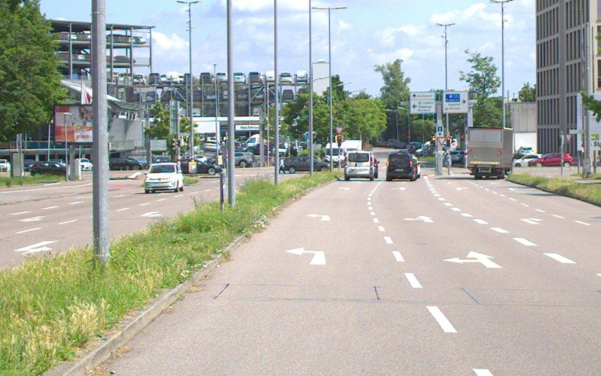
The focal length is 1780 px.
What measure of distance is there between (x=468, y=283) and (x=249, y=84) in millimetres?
24996

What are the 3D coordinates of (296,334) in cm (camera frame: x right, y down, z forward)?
(-4, 132, 1616)

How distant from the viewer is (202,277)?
2185cm

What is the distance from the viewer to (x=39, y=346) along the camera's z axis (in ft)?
39.0

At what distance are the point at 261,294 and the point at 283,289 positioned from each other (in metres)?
1.00

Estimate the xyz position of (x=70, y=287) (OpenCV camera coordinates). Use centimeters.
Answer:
(-231, 100, 1787)

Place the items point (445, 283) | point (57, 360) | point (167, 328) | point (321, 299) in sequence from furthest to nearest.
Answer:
1. point (445, 283)
2. point (321, 299)
3. point (167, 328)
4. point (57, 360)

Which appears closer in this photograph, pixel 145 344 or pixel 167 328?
pixel 145 344

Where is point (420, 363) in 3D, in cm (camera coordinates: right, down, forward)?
(94, 137, 1392)

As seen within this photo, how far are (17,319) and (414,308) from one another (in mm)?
6446

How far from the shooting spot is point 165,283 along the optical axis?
1928 centimetres

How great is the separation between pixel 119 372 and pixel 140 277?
6183 millimetres

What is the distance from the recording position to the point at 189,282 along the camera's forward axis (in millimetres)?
20715

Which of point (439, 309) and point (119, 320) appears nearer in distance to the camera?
point (119, 320)

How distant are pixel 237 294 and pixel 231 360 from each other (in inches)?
278

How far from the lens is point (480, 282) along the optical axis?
2385cm

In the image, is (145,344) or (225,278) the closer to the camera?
(145,344)

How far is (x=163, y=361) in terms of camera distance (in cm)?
1374

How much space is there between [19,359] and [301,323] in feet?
20.3

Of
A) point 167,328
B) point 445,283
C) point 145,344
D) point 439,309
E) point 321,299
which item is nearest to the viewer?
point 145,344

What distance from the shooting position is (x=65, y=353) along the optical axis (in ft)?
40.4

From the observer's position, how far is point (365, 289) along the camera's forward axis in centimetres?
2223

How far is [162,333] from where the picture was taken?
1597 centimetres
